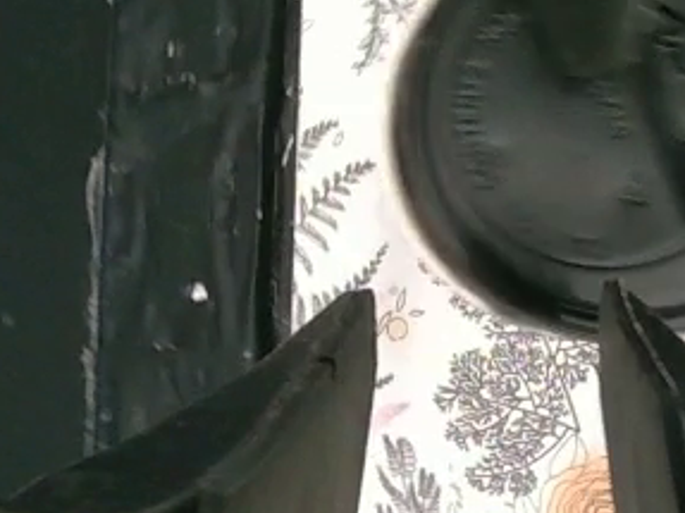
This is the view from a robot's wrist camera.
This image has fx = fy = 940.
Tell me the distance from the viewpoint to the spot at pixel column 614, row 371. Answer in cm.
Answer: Roughly 13.2 cm.
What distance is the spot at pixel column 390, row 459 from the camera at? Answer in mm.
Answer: Roughly 316 mm.
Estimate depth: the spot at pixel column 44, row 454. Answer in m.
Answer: Roughly 0.366 m.
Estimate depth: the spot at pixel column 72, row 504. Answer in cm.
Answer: Roughly 7.3 cm.
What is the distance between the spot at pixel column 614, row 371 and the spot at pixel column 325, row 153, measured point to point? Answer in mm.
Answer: Roughly 207 mm.
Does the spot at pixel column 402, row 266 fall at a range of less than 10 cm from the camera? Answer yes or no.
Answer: No.
